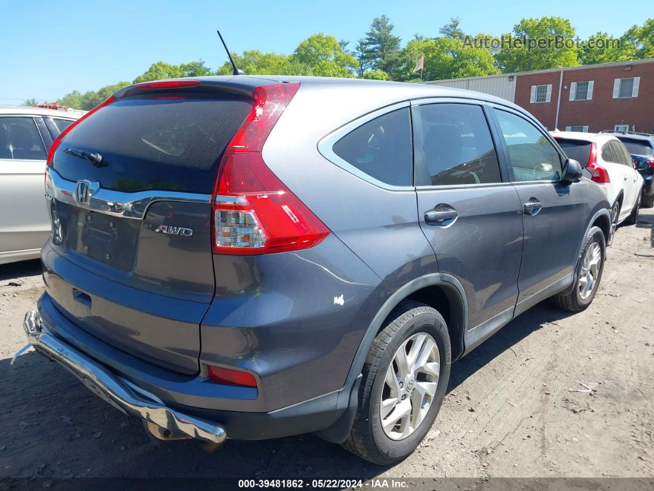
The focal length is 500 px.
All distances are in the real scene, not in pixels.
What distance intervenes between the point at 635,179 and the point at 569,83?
34197mm

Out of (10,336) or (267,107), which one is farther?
(10,336)

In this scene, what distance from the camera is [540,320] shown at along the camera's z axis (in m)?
4.67

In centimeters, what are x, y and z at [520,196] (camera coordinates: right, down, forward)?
(127, -32, 330)

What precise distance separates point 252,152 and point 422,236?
0.97m

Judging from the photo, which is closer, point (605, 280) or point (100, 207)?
point (100, 207)

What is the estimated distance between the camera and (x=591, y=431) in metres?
2.94

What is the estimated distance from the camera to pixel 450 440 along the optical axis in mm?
2848

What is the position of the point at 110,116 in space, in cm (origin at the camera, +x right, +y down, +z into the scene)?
(-112, -67, 261)

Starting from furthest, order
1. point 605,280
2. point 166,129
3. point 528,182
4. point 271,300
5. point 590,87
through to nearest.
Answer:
point 590,87 > point 605,280 > point 528,182 > point 166,129 > point 271,300

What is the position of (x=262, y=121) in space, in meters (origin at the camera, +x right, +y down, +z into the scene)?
(-0.26, -0.49, 2.00)

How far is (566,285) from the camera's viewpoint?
13.7ft

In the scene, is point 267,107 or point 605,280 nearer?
point 267,107

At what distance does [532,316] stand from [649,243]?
4374 mm

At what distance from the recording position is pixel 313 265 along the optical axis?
198 centimetres

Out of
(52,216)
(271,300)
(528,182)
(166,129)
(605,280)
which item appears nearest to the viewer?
(271,300)

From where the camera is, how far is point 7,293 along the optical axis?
4879 millimetres

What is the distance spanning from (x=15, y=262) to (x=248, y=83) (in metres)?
4.83

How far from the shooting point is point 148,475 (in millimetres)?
2480

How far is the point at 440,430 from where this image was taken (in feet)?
9.62

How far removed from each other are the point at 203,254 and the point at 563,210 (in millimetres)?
2999

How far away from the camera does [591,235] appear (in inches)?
176

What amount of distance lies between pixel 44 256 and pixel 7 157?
9.65 ft
